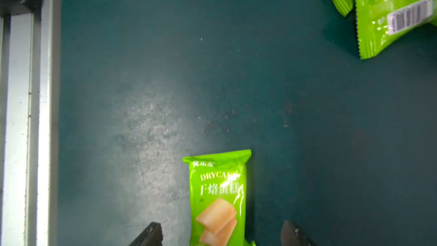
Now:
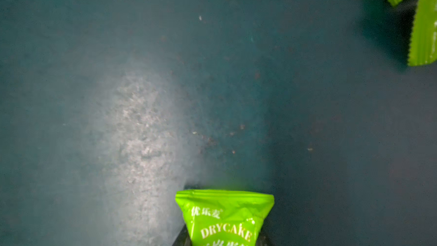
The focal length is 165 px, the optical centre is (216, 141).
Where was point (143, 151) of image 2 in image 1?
[164, 132]
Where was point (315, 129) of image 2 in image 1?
[290, 111]
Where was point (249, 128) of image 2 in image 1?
[239, 112]
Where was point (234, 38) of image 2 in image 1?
[225, 50]
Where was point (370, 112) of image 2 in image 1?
[333, 96]
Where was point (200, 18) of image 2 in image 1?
[201, 39]
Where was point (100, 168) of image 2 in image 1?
[135, 144]
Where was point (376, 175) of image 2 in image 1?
[341, 143]
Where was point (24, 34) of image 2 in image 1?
[86, 60]
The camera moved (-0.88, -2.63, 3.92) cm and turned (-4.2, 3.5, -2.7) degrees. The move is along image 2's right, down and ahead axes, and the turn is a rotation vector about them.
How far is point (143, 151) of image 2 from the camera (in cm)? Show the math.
In image 1: (164, 132)
Lens distortion: small
Without the rotation = (164, 132) rotated by (4.2, -3.5, 2.7) degrees = (153, 117)
Parallax in y = 117 - 151 = -34 px
Pixels from centre = 117 - 141 = -24 px
Depth = (focal length · move down - pixels from centre · move ahead) / parallax = (165 · (-2.63) - (-24) · 3.92) / (-34) = (-433.95 - (-94.08)) / (-34) = -339.87 / (-34) = 10.0 cm
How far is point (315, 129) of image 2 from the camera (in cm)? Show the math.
In image 1: (290, 111)
Lens distortion: small
Without the rotation = (290, 111) rotated by (4.2, -3.5, 2.7) degrees = (281, 103)
Parallax in x = 281 - 315 = -34 px
Pixels from centre = 281 - 216 = 65 px
Depth = (focal length · move right - pixels from centre · move ahead) / parallax = (165 · (-0.88) - 65 · 3.92) / (-34) = (-145.2 - 254.8) / (-34) = -400 / (-34) = 11.8 cm
